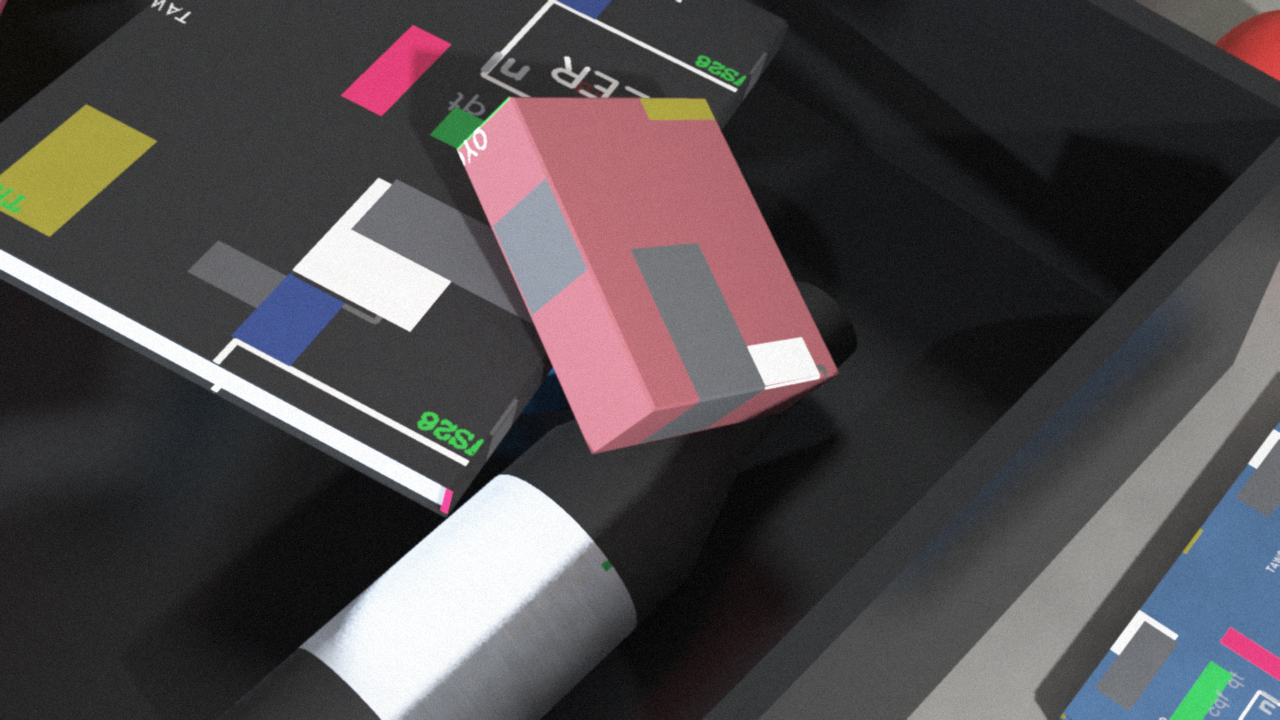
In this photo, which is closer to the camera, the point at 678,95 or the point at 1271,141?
the point at 1271,141

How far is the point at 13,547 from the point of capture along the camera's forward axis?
20.99 inches

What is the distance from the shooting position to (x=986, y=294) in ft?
1.892

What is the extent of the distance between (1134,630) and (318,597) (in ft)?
0.811

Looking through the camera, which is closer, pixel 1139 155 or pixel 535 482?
pixel 535 482

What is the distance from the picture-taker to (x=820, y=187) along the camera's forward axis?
0.607 m

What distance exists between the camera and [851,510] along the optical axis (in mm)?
530

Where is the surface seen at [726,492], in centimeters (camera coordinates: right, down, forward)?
(2.6, 4.0, 50.0)

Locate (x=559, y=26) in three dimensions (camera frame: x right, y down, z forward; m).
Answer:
(-0.026, -0.108, 0.540)

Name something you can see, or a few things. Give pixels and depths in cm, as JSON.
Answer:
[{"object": "bottle", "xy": [526, 577], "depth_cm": 45.5}]

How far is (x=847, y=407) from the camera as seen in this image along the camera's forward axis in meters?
0.552

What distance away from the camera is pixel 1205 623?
1.621 feet

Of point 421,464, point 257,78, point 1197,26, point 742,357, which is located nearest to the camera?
point 421,464

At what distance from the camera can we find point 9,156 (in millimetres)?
449

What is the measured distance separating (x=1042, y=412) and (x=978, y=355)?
0.154 m

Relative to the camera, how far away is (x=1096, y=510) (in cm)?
52.7

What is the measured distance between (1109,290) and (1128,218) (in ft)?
0.122

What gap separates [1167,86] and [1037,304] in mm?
105
